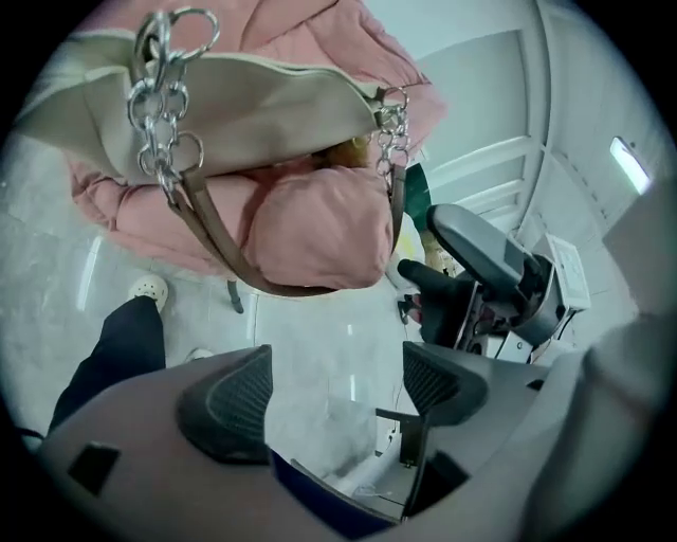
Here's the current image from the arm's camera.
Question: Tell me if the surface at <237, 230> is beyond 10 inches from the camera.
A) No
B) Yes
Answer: A

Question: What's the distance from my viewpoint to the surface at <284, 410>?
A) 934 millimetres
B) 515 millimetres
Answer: B

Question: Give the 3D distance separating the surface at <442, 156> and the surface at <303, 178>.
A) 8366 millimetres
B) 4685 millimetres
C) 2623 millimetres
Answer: C

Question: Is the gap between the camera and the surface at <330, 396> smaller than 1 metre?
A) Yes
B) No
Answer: A

